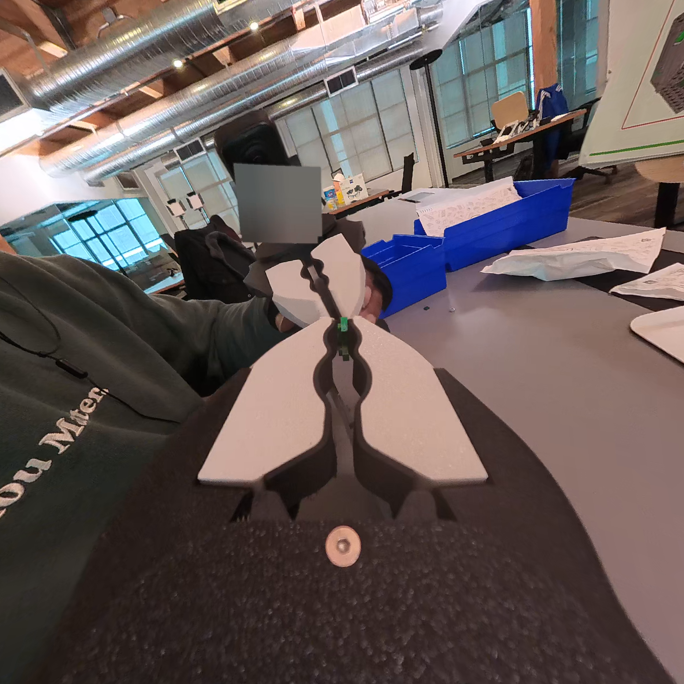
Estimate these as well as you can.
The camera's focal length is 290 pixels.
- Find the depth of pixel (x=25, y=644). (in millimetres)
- 153 mm
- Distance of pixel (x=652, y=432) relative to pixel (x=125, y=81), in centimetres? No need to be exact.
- 462 cm
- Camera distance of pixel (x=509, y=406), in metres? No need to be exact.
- 0.31 m
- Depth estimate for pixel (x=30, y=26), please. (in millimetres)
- 2717 mm
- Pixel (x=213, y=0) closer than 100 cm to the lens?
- no
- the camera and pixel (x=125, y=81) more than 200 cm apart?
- yes
